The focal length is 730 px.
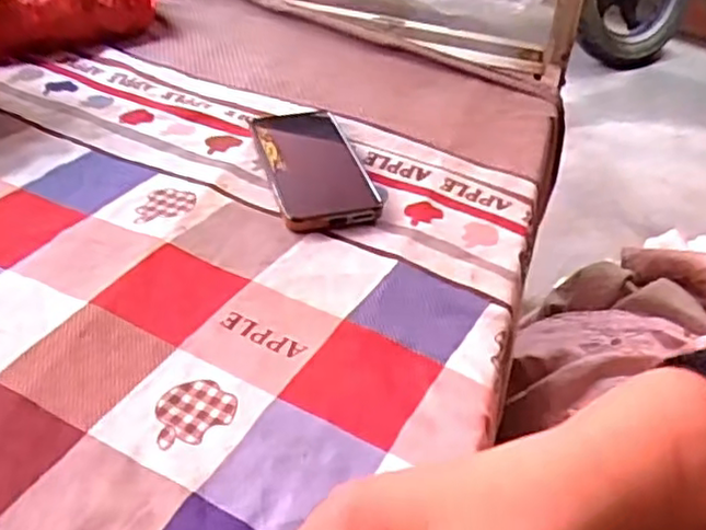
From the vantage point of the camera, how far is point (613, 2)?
1.638 meters

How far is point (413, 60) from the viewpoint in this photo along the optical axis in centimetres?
80.7

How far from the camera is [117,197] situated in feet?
1.892

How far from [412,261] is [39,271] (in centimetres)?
26.0

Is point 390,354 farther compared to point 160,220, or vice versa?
point 160,220

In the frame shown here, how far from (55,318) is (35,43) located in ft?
1.326

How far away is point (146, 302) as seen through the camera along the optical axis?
482 millimetres

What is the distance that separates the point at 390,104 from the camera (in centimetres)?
70.6

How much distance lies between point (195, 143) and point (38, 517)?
1.176 ft

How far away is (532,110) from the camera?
744 mm

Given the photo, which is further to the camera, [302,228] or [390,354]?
[302,228]

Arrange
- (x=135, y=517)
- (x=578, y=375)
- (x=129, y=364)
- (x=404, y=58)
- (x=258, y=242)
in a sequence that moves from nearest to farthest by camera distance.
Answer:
(x=135, y=517)
(x=129, y=364)
(x=258, y=242)
(x=578, y=375)
(x=404, y=58)

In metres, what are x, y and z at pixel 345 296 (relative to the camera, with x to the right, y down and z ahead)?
(-0.005, 0.022, 0.506)

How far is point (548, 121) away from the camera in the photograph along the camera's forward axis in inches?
28.70

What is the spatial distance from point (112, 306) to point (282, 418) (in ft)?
0.465

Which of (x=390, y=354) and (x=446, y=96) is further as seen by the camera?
(x=446, y=96)

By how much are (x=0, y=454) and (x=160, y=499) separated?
0.092 m

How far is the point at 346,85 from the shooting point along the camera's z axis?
73.9cm

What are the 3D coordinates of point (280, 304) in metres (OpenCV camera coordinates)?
(-0.049, 0.027, 0.492)

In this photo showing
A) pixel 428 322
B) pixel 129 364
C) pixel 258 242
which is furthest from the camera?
pixel 258 242

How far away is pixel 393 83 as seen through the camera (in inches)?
29.43

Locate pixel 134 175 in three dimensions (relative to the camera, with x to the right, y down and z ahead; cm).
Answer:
(-17.9, -7.3, 60.0)

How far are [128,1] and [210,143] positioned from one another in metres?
0.246
